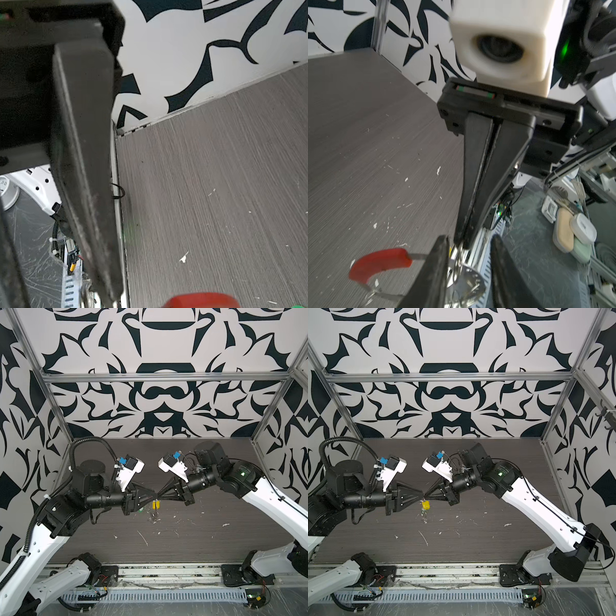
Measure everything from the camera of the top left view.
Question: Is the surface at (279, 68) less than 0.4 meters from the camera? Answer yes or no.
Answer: no

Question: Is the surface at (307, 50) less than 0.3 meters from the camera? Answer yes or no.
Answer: no

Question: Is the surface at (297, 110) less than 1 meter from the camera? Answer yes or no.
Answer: yes

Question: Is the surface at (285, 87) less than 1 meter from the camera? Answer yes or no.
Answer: yes

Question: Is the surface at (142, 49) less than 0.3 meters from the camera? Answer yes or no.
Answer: no

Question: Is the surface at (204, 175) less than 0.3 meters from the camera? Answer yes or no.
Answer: no

